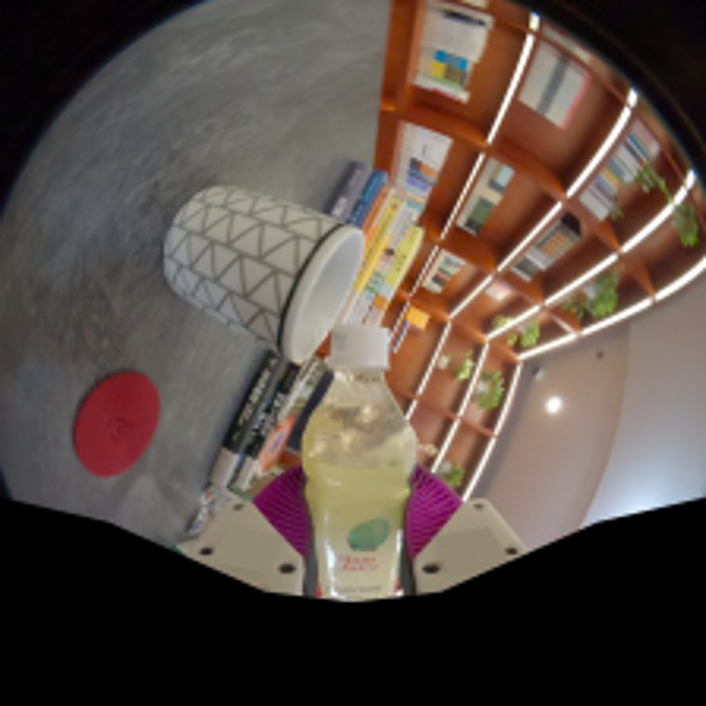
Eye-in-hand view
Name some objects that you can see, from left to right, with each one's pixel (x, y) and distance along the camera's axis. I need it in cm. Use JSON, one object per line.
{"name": "book", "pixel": [263, 382], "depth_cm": 34.4}
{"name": "book", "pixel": [272, 398], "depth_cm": 36.9}
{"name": "white patterned cup", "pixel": [282, 272], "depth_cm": 10.5}
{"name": "book", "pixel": [357, 174], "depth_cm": 28.2}
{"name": "book", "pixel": [376, 178], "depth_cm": 30.0}
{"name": "book", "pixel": [376, 209], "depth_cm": 32.3}
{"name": "book", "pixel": [379, 237], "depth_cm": 34.6}
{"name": "book", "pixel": [445, 266], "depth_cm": 200.9}
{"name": "green potted plant", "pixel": [452, 474], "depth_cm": 215.9}
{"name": "green potted plant", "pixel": [468, 364], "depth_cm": 235.8}
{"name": "green potted plant", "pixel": [490, 389], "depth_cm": 228.6}
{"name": "book", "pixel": [496, 178], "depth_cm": 108.0}

